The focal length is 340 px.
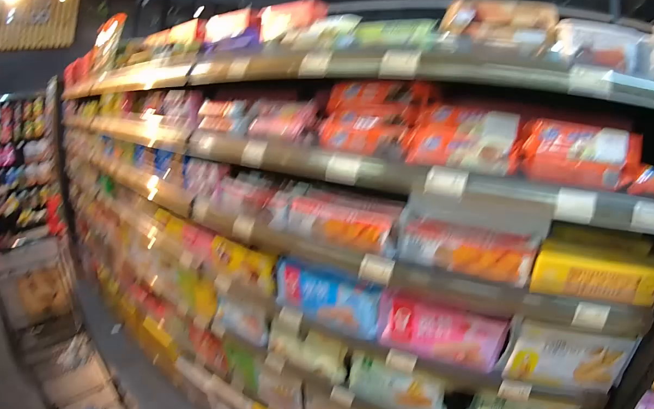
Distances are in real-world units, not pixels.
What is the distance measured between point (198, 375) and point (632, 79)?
1933mm

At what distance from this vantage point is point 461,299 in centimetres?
61.7

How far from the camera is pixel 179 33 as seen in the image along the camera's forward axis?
2103 millimetres

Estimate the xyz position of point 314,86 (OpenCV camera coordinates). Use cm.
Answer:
(-4.0, -32.2, 88.7)

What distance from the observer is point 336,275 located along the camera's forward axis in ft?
2.524

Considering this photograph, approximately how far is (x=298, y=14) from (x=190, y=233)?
1.190 meters

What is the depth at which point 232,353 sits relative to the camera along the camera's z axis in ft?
3.883

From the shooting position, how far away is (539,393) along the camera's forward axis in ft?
1.798

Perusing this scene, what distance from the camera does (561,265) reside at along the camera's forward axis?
18.83 inches

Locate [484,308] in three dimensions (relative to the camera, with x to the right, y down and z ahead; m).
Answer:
(0.305, 0.215, 0.597)

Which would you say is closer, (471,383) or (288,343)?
(471,383)

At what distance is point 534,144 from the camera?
0.460 metres

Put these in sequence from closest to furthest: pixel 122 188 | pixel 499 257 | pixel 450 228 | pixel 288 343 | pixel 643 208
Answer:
pixel 643 208
pixel 499 257
pixel 450 228
pixel 288 343
pixel 122 188

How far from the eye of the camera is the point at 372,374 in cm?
76.4

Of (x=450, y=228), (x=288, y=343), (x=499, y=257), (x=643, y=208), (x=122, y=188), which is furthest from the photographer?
(x=122, y=188)

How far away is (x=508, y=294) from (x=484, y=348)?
14.3 centimetres

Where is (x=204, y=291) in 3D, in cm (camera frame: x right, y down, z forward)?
(-45.1, 31.6, 113.3)

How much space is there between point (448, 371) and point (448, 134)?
0.529 metres

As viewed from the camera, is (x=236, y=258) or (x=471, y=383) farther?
(x=236, y=258)

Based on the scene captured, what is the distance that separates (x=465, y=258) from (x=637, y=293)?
350 millimetres

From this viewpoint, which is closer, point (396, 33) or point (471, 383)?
point (396, 33)

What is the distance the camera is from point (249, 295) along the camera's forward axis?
3.225 ft

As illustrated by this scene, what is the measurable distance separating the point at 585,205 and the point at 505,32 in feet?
1.043
